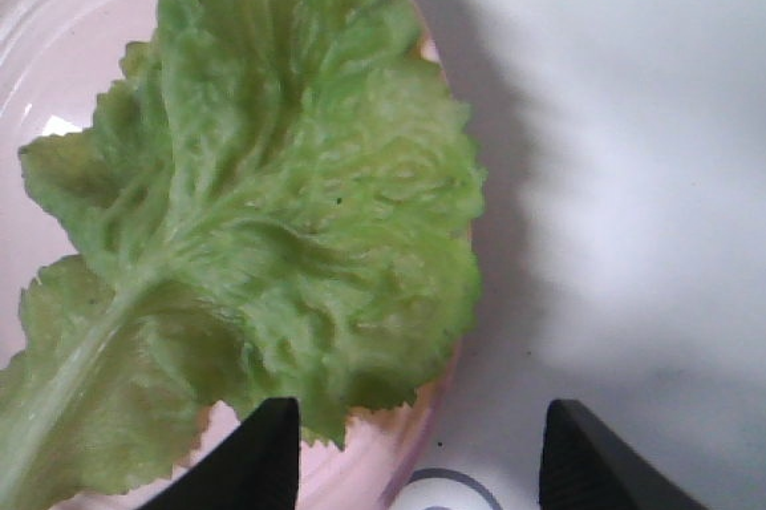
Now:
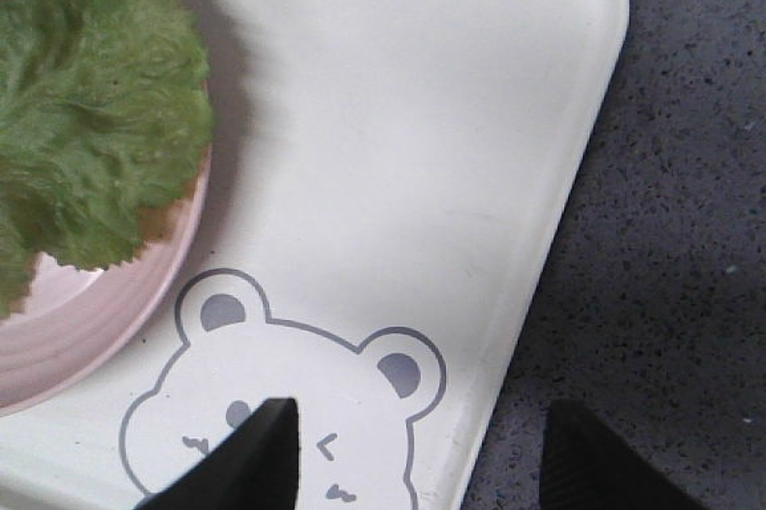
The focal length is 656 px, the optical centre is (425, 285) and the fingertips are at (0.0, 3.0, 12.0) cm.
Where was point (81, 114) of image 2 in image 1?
[288, 248]
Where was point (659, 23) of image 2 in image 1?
out of view
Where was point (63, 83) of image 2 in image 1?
[268, 193]
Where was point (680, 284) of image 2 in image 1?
out of view
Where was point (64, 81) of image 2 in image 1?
[269, 192]
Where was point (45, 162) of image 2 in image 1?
[234, 306]
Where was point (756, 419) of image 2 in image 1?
out of view
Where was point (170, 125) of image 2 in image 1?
[411, 277]
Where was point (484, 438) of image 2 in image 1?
out of view
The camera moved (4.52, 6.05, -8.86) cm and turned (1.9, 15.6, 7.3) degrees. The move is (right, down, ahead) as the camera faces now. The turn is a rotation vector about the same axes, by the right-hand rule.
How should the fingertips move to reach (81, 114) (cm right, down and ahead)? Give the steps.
Same point in image 1: (288, 248)
Lens distortion: small
With the camera's turn undone = (288, 248) rotated by (-1.9, -15.6, -7.3) degrees = (83, 299)
Disparity in y = 299 - 114 = 185 px
Pixels from centre = 299 - 285 = 14 px
Depth = (focal length * move down - pixels from centre * move ahead) / disparity = (656 * 6.05 - 14 * (-8.86)) / 185 = (3968.8 - (-124.04)) / 185 = 4092.84 / 185 = 22.1 cm
Right of the camera = (x - centre x) * depth / focal length = (81 - 425) * 22.1 / 656 = -11.6 cm
Down from the camera = (y - centre y) * depth / focal length = (114 - 285) * 22.1 / 656 = -5.8 cm
From the fingertips = (right, down, depth) - fingertips = (-11.6, -5.8, 22.1) - (0.0, 3.0, 12.0) = (-11.6, -8.8, 10.1) cm
Between the fingers? no
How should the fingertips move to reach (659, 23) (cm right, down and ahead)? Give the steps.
Same point in image 1: out of view, so can't triangulate
Depth ~ 23.8 cm
Right of the camera = (x - centre x) * depth / focal length = (659 - 425) * 23.8 / 656 = 8.5 cm
Down from the camera = (y - centre y) * depth / focal length = (23 - 285) * 23.8 / 656 = -9.5 cm
From the fingertips = (right, down, depth) - fingertips = (8.5, -9.5, 23.8) - (0.0, 3.0, 12.0) = (8.5, -12.5, 11.8) cm
Between the fingers? no
